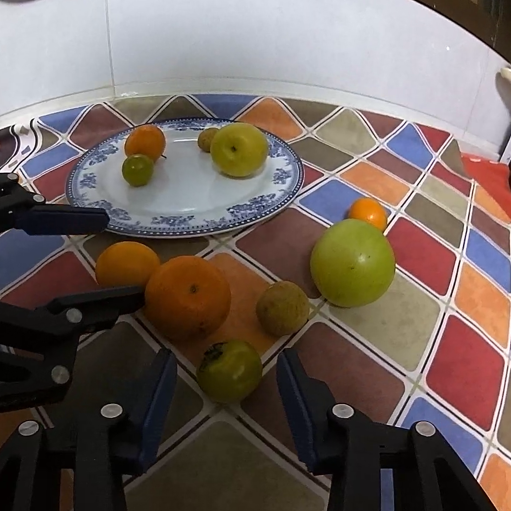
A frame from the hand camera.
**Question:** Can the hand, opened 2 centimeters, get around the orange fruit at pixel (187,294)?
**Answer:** No

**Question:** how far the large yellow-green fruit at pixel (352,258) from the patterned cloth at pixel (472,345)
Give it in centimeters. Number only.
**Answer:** 12.3

